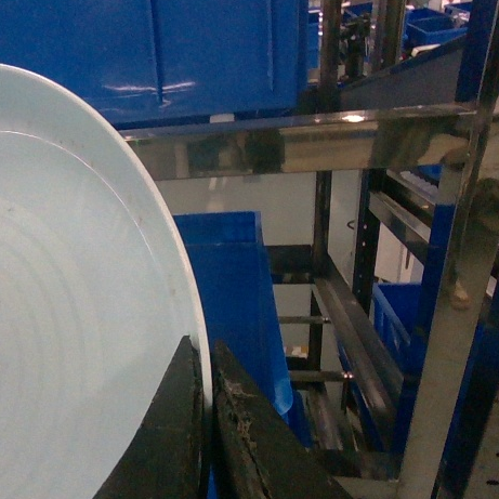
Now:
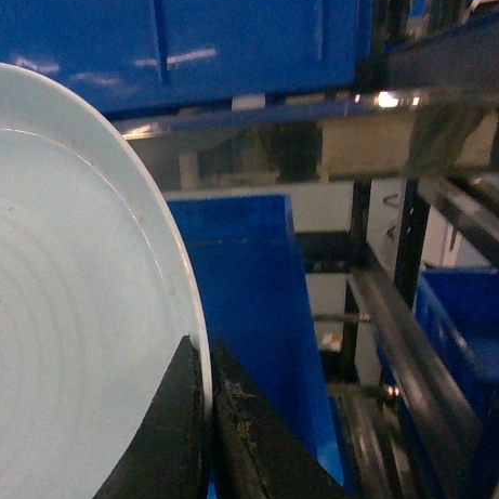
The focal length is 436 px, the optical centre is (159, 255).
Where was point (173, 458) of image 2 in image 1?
on the gripper
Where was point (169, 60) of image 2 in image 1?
[164, 87]
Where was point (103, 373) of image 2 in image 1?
moved
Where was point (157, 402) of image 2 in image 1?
on the gripper
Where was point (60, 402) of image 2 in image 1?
moved
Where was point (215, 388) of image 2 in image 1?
on the gripper
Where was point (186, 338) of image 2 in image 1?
on the gripper
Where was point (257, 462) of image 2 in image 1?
on the gripper
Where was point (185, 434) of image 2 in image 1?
on the gripper
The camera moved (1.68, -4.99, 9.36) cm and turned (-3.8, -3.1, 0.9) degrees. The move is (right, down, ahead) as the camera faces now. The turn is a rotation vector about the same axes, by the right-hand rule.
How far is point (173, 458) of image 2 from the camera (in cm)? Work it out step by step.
Same point in image 1: it moves with the camera, so can't triangulate
Depth ~ 6.5 cm
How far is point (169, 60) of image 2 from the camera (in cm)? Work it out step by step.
Same point in image 1: (164, 87)
Lens distortion: small
With the camera's turn undone = (164, 87) rotated by (3.8, 3.1, -0.9) degrees = (185, 52)
Parallax in x = 185 - 169 = 16 px
Pixels from centre = 185 - 159 = 26 px
Depth = (focal length * move right - pixels from centre * move ahead) / parallax = (436 * 1.68 - 26 * 9.36) / 16 = (732.48 - 243.36) / 16 = 489.12 / 16 = 30.6 cm
